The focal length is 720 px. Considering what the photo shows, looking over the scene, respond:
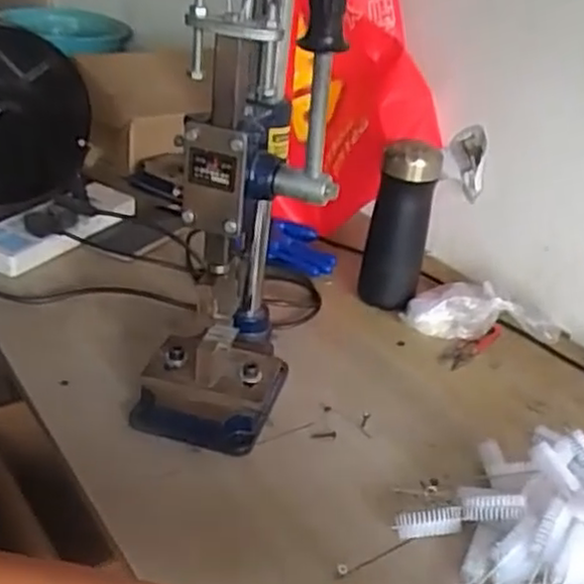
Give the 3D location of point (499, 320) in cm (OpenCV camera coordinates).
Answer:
(26.3, 3.6, 90.0)

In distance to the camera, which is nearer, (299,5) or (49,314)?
(49,314)

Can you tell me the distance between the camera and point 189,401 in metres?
0.663

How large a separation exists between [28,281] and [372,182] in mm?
495

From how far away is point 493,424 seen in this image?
2.366ft

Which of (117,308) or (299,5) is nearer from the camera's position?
(117,308)

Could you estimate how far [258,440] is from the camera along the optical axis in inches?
26.48

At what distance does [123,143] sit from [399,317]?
0.534m

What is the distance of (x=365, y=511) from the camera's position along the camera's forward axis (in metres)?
0.606

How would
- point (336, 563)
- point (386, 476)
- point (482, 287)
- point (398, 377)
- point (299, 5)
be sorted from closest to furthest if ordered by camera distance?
1. point (336, 563)
2. point (386, 476)
3. point (398, 377)
4. point (482, 287)
5. point (299, 5)

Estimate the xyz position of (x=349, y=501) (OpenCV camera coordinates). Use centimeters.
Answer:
(5.0, 18.0, 61.5)

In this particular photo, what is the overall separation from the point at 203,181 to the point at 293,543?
11.78 inches

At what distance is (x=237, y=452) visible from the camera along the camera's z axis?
0.655 m

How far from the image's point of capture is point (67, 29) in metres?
1.866

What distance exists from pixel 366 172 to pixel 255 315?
1.196ft

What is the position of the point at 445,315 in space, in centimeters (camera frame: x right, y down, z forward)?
(18.7, 2.9, 87.1)

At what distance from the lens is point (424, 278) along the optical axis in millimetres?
1019

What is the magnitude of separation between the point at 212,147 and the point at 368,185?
0.515 m

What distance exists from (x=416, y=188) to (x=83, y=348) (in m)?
0.414

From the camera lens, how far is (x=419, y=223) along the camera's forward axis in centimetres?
86.7

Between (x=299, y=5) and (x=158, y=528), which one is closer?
(x=158, y=528)

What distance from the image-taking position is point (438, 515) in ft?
1.933

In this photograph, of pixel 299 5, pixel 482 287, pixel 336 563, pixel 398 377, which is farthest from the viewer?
pixel 299 5
